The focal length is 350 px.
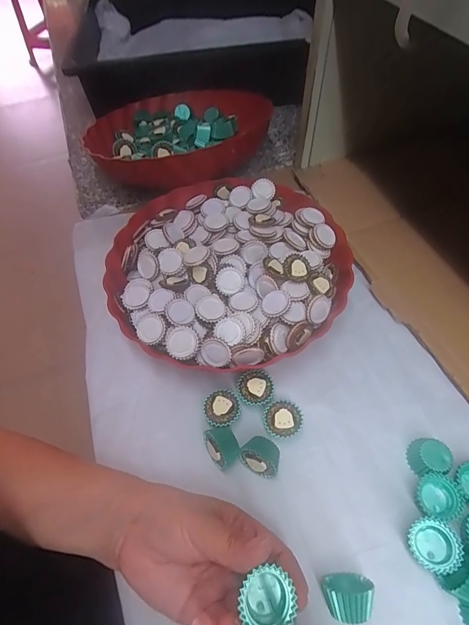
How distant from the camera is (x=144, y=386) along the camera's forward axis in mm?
325

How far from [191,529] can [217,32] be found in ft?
2.905

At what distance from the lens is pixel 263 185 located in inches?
16.37

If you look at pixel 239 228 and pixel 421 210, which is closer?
pixel 239 228

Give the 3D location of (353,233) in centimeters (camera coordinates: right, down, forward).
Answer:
(14.4, -9.5, 42.5)

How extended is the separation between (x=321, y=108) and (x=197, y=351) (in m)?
0.333

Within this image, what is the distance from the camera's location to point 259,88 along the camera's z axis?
1.892ft

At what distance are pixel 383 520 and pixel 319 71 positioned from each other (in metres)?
0.441

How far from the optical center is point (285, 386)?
12.72 inches

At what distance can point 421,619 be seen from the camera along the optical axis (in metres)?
0.237

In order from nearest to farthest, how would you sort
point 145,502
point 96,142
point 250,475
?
point 145,502 → point 250,475 → point 96,142

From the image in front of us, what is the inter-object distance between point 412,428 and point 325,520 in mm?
108

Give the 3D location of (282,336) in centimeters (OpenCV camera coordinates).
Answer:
(4.3, 2.1, 31.9)

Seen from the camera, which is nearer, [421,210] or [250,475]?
[250,475]

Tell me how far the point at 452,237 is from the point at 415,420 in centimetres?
39.6

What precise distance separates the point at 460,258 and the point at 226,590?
1.930ft

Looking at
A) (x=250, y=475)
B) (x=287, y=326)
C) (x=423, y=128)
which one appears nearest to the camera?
(x=250, y=475)

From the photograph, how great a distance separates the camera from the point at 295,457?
0.295m

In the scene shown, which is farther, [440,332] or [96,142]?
[96,142]

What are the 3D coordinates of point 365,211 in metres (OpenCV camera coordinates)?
(0.165, -0.127, 0.443)

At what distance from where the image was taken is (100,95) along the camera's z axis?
2.142 ft

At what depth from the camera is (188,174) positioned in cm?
41.3

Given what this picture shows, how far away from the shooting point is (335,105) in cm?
42.9
